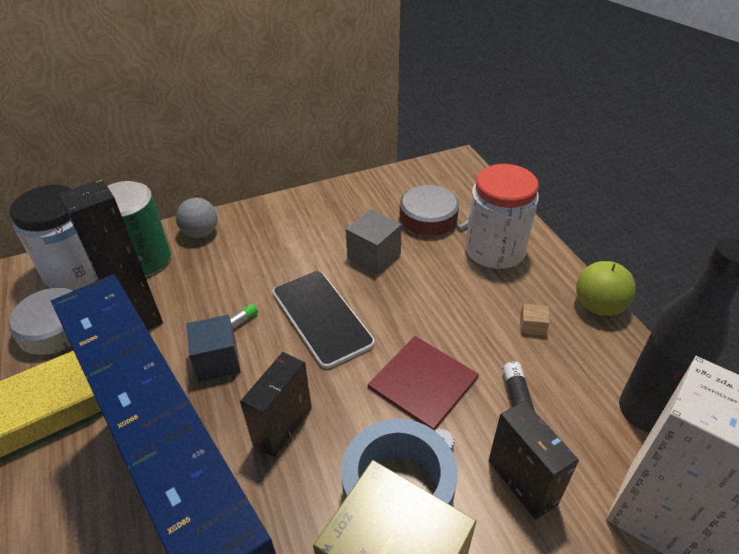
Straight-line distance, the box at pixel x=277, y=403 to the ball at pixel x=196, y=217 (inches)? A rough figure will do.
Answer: 14 inches.
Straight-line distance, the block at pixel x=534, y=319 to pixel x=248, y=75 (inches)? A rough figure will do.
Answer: 29 inches.
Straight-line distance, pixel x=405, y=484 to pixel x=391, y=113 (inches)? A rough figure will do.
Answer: 41 inches.
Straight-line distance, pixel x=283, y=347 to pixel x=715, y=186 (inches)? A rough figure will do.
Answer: 89 inches.
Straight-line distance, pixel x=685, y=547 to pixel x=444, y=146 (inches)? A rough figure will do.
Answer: 88 inches.
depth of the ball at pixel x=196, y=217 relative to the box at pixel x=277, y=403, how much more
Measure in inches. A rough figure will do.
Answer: 10 inches.
